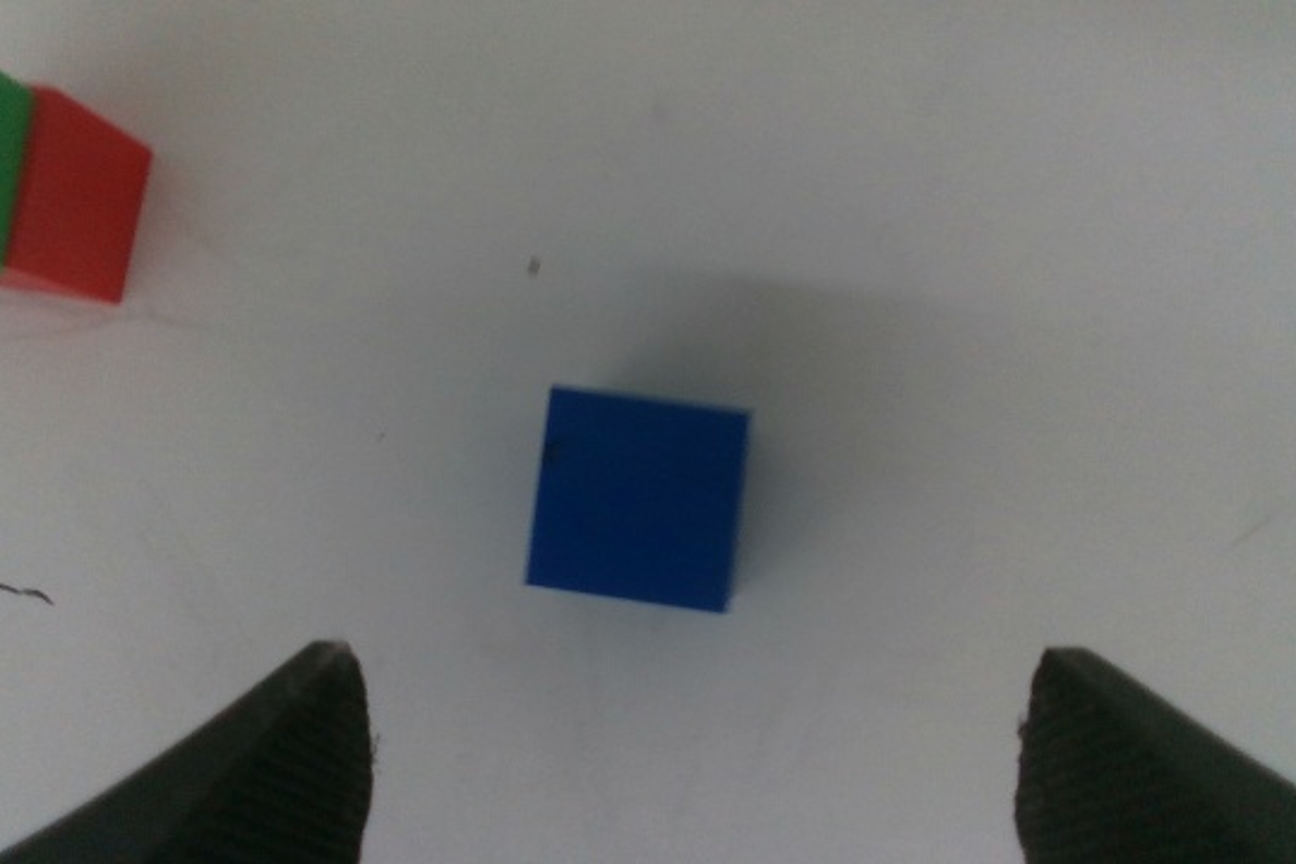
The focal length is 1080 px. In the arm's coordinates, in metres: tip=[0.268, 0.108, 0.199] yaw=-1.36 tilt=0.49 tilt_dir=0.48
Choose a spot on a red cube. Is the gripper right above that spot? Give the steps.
Red cube: pixel (85, 159)
Where the gripper would land: (753, 620)
Offset right in the picture: about -0.180 m
Offset up in the picture: about 0.124 m
Picture right, in the arm's axes = (cos(yaw), sin(yaw)) = (cos(-1.36), sin(-1.36)) = (0.209, -0.978)
Picture up, in the arm's axes = (-sin(yaw), cos(yaw)) = (0.978, 0.209)
Move = offset right * picture right + offset up * picture up = -0.180 * (0.209, -0.978) + 0.124 * (0.978, 0.209) = (0.084, 0.202) m
New position = tip + move = (0.268, 0.108) + (0.084, 0.202) = (0.352, 0.310) m
Length of the move = sqrt(0.084^2 + 0.202^2) = 0.219 m
Lined up (within 0.02 m)? 0.219 >= 0.02, so no
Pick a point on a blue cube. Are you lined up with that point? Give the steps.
Blue cube: pixel (639, 502)
Where the gripper would land: (753, 620)
Offset right in the picture: about -0.024 m
Offset up in the picture: about 0.030 m
Picture right, in the arm's axes = (cos(yaw), sin(yaw)) = (cos(-1.36), sin(-1.36)) = (0.209, -0.978)
Picture up, in the arm's axes = (-sin(yaw), cos(yaw)) = (0.978, 0.209)
Move = offset right * picture right + offset up * picture up = -0.024 * (0.209, -0.978) + 0.030 * (0.978, 0.209) = (0.024, 0.030) m
New position = tip + move = (0.268, 0.108) + (0.024, 0.030) = (0.292, 0.138) m
Length of the move = sqrt(0.024^2 + 0.030^2) = 0.038 m
Lined up (within 0.02 m)? 0.038 >= 0.02, so no
